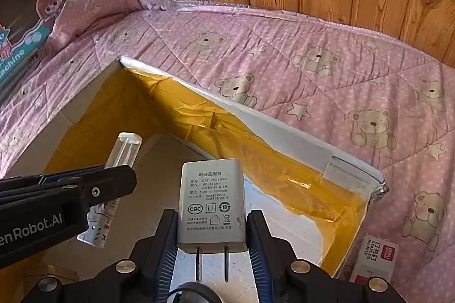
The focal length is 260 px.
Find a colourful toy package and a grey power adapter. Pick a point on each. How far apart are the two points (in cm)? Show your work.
Colourful toy package: pixel (10, 14), depth ≈ 42.3 cm
Grey power adapter: pixel (211, 195), depth ≈ 11.9 cm
Gap in the image plane ≈ 58.1 cm
Depth gap = 42.3 − 11.9 = 30.4 cm
Total distance = √(gap in the image plane² + depth gap²) = √(58.1² + 30.4²) = 65.6 cm
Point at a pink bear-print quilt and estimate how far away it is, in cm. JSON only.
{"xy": [356, 89], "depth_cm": 29.3}
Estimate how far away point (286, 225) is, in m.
0.228
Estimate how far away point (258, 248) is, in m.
0.095
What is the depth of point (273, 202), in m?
0.242
